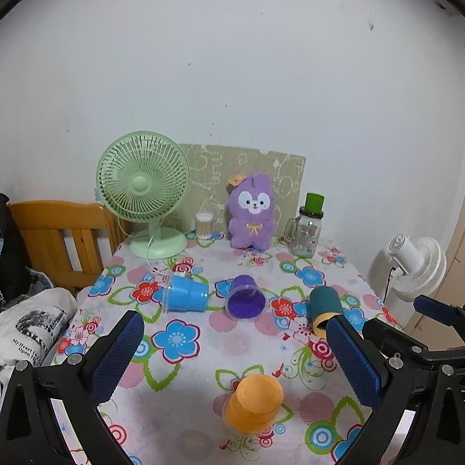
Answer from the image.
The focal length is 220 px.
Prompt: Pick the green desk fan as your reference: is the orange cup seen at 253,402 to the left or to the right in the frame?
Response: right

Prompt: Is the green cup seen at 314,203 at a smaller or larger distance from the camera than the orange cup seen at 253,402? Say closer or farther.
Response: farther

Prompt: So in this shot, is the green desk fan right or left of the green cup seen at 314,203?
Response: left

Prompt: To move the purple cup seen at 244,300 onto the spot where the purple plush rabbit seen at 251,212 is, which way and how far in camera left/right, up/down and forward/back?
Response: right 2.8 cm, up 20.8 cm and forward 16.6 cm

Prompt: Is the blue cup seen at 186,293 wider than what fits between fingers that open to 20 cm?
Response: no

